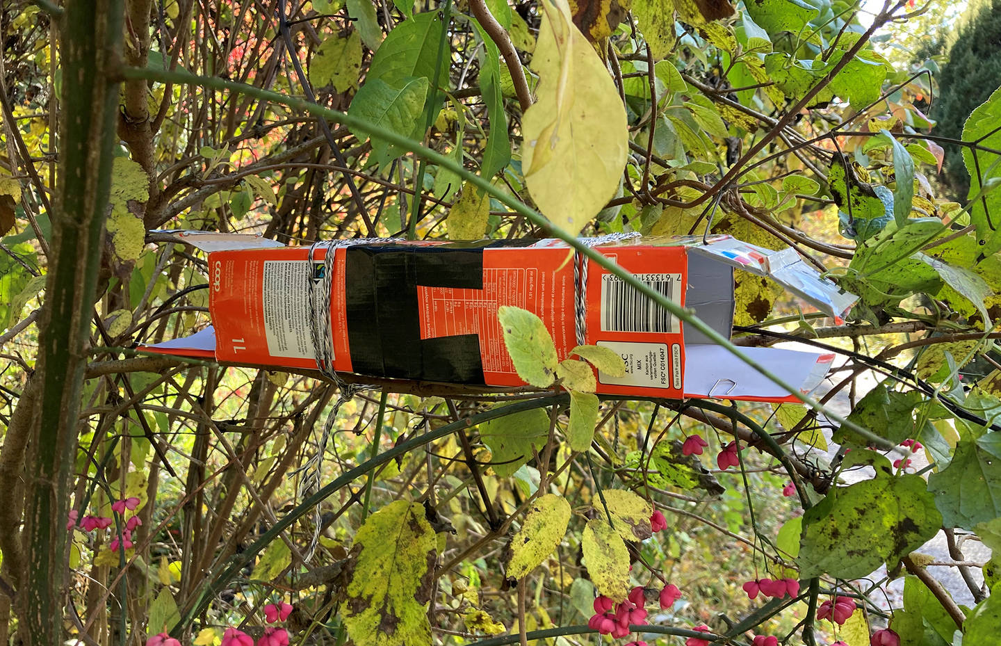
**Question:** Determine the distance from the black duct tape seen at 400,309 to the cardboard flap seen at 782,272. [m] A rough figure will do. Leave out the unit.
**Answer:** 0.18

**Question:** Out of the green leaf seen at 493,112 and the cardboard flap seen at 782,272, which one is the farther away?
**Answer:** green leaf

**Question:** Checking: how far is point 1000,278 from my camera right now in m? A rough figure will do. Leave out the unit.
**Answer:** 0.45

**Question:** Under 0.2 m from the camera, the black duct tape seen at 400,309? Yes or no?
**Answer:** no

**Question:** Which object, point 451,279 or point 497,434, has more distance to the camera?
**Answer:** point 497,434

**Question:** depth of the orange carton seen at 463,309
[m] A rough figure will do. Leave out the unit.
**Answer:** 0.42

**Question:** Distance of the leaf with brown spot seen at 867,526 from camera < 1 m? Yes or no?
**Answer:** yes

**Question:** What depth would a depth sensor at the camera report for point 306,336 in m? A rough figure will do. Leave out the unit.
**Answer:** 0.45

